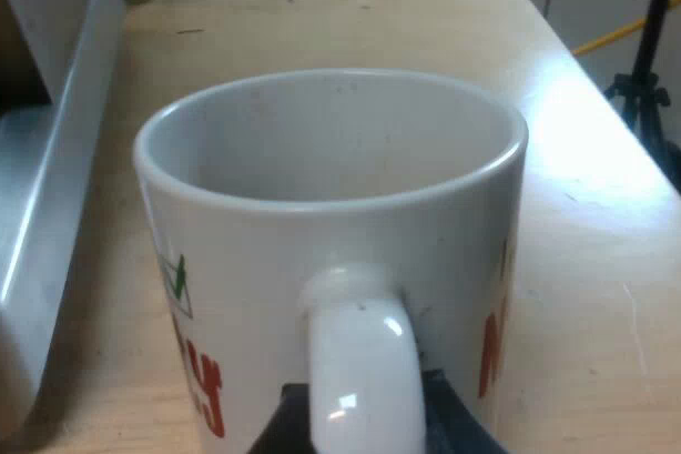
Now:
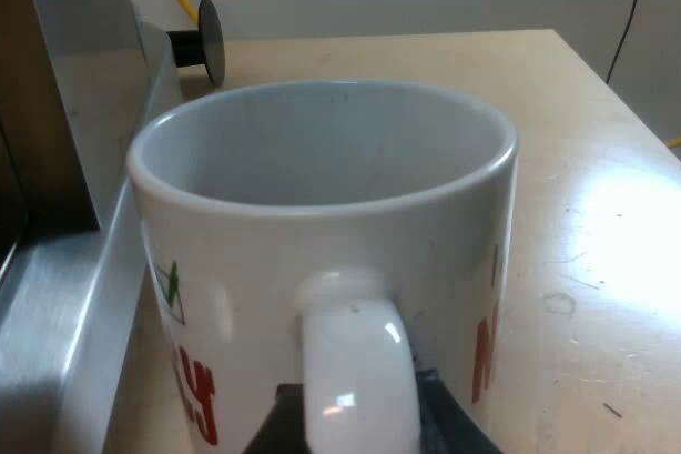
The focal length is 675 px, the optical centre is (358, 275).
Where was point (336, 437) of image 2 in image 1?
moved
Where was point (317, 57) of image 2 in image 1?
out of view
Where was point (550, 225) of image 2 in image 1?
hidden
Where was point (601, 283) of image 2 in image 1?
hidden
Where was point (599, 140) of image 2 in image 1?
[501, 38]
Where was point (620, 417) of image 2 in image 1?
hidden
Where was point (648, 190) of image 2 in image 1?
[533, 79]
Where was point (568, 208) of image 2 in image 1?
hidden
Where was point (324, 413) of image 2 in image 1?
moved
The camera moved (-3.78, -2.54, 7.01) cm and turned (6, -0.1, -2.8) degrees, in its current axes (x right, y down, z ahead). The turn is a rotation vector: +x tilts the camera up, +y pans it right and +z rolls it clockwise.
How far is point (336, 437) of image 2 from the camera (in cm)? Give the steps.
Same point in image 1: it moved, so can't triangulate
Depth ≈ 8.8 cm
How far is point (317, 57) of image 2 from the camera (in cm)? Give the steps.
Same point in image 1: out of view, so can't triangulate
Depth ≈ 48.1 cm
